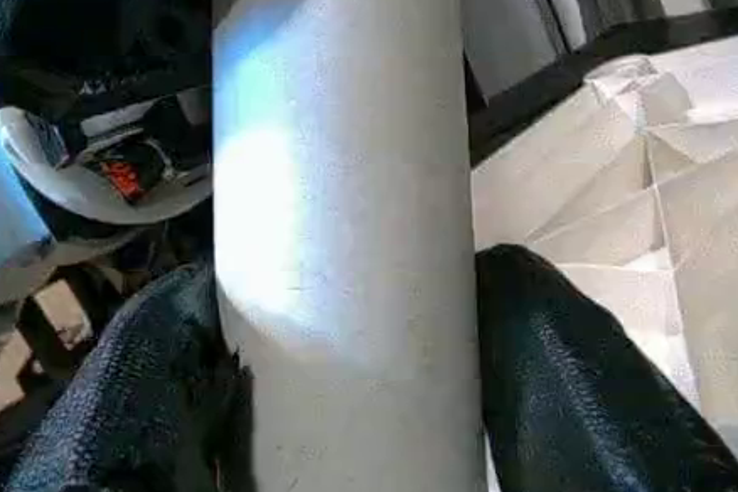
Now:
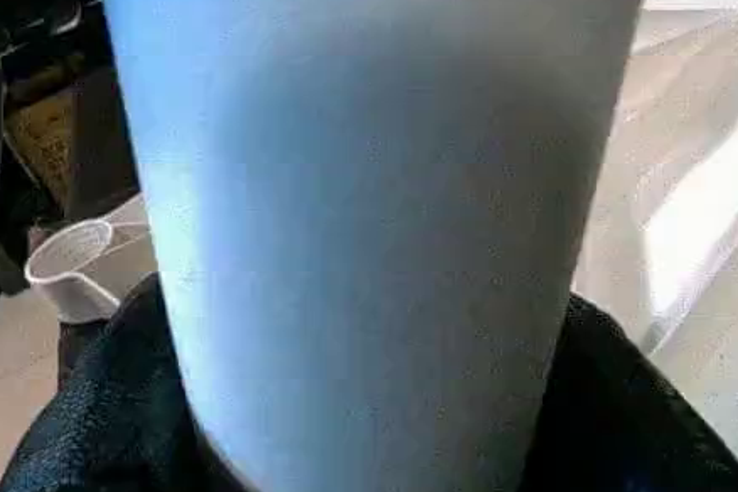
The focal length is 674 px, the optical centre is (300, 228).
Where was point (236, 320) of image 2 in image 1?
[335, 221]
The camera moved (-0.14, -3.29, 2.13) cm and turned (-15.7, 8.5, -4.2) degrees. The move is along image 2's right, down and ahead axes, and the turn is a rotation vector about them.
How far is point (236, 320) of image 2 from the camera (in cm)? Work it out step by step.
Same point in image 1: (335, 221)
Lens distortion: small
Corrected for the turn = (335, 221) rotated by (15.7, -8.5, 4.2) degrees = (241, 29)
Parallax in y = 29 − 320 = -291 px
Pixels from centre = 29 − 228 = -199 px
Depth = (focal length × move down − pixels from centre × move ahead) / parallax = (674 × (-3.29) − (-199) × 2.13) / (-291) = (-2217.46 − (-423.87)) / (-291) = -1793.59 / (-291) = 6.2 cm
